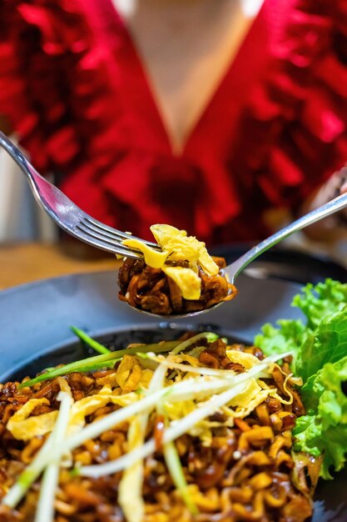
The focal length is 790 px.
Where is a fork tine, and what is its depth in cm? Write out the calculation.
Pixel: (114, 232)
Endpoints: (84, 221), (160, 248)
Span in pixels = √((160 − 84)² + (248 − 221)²) = 81 px
Physical span ≈ 4.1 cm
Distance from the camera = focal length × physical span / span in pixels = 790 × 4.1 / 81 = 40.0 cm
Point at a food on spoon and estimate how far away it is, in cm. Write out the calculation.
Pixel: (173, 275)
Endpoints: (120, 269), (234, 286)
Span in pixels = √((234 − 120)² + (286 − 269)²) = 115 px
Physical span ≈ 5.6 cm
Distance from the camera = focal length × physical span / span in pixels = 790 × 5.6 / 115 = 38.5 cm
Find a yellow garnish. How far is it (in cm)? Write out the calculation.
Pixel: (177, 253)
Endpoints: (129, 238), (211, 275)
Span in pixels = √((211 − 129)² + (275 − 238)²) = 90 px
Physical span ≈ 4.4 cm
Distance from the camera = focal length × physical span / span in pixels = 790 × 4.4 / 90 = 38.6 cm
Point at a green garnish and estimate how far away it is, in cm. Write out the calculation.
Pixel: (101, 361)
Endpoints: (18, 386), (180, 341)
Span in pixels = √((180 − 18)² + (386 − 341)²) = 168 px
Physical span ≈ 8.6 cm
Distance from the camera = focal length × physical span / span in pixels = 790 × 8.6 / 168 = 40.4 cm
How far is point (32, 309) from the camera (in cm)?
49.3
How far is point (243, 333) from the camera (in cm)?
49.3
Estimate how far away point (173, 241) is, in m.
0.39
